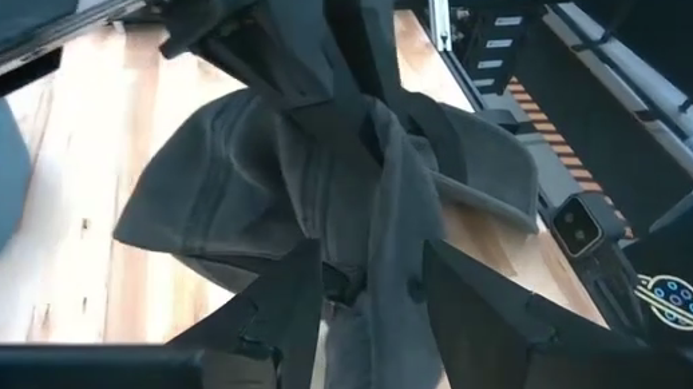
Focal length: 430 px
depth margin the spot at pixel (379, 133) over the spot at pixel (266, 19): 0.034 metres.
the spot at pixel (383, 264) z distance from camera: 0.128 metres.
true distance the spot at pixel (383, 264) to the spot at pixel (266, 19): 0.074 metres.
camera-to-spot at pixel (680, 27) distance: 1.887 metres.
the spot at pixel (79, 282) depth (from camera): 0.343 metres.
